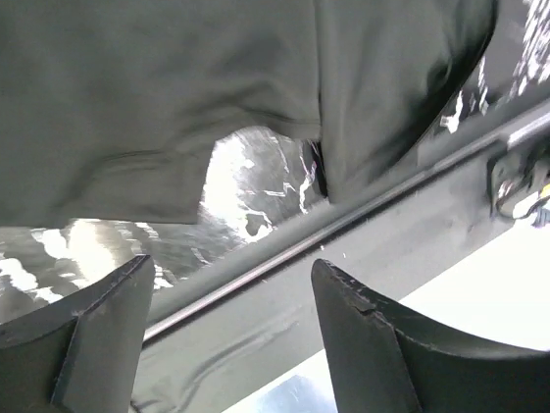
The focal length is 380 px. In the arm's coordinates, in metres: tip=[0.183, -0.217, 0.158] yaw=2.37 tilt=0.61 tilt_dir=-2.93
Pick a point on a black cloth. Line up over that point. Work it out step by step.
Black cloth: pixel (82, 95)
Spot straight below the gripper: (161, 174)
Error right in the image ≈ -0.047 m
Error up in the image ≈ 0.055 m
Image right, in the arm's axes = (cos(yaw), sin(yaw)) = (cos(2.37), sin(2.37)) = (-0.717, 0.697)
Image up, in the arm's axes = (-sin(yaw), cos(yaw)) = (-0.697, -0.717)
Move = error right * image right + error up * image up = -0.047 * (-0.717, 0.697) + 0.055 * (-0.697, -0.717) = (-0.005, -0.072) m
Goal = tip + move = (0.183, -0.217) + (-0.005, -0.072) = (0.178, -0.289) m
Distance to move = sqrt((-0.005)^2 + (-0.072)^2) = 0.072 m
Lined up to begin with (within 0.02 m)? 0.072 >= 0.02, so no
